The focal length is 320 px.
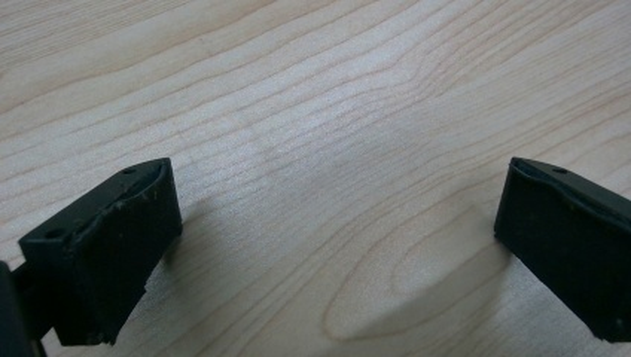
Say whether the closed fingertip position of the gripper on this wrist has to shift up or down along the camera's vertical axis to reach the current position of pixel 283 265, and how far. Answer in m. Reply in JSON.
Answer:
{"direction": "down", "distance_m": 0.029}

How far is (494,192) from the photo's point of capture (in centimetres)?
10.0

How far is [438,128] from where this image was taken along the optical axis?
108 millimetres

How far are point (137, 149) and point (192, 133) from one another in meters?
0.02

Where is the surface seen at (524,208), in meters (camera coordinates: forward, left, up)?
(0.076, -0.049, -0.007)

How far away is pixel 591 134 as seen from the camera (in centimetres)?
10.8

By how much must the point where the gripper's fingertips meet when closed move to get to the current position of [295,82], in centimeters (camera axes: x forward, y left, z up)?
(0.7, 1.2, 2.9)

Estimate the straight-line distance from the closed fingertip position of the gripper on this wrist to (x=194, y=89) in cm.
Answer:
5.4

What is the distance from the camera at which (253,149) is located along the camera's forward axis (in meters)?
0.10

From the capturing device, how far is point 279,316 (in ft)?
0.28

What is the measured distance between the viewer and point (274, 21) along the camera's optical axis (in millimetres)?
125

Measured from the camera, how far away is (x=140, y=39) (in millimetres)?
121

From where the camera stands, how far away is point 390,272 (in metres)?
0.09

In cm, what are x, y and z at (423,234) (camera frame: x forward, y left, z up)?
(9.4, -3.1, -1.6)

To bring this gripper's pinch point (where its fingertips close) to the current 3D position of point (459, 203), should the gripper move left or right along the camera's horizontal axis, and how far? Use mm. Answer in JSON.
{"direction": "right", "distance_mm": 39}

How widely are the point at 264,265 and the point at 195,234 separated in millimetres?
22

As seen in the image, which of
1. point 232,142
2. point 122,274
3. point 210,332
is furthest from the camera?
point 232,142

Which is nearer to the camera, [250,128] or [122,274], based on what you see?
[122,274]

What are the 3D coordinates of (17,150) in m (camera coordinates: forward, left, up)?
(0.103, 0.096, 0.009)

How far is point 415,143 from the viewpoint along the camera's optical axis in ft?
0.35

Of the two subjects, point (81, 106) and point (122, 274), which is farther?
point (81, 106)

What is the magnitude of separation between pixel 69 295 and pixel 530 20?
169mm

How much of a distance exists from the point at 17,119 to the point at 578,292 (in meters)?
0.17

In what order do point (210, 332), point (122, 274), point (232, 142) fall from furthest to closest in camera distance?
point (232, 142), point (210, 332), point (122, 274)

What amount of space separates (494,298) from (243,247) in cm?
7.1

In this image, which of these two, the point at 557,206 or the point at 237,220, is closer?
the point at 557,206

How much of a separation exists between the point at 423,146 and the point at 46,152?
0.399ft
